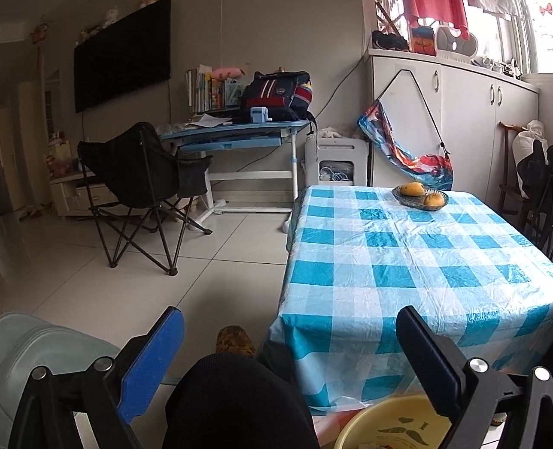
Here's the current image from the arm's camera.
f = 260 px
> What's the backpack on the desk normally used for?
carrying books and belongings
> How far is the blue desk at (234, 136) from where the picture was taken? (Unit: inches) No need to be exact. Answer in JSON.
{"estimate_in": 53}
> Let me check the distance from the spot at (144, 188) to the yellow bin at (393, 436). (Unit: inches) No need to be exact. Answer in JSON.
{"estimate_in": 45}
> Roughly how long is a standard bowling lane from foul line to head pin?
about 18 metres (60 feet)
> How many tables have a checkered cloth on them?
There is one table with a checkered cloth.
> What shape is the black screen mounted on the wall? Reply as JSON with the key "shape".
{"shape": "rectangular"}
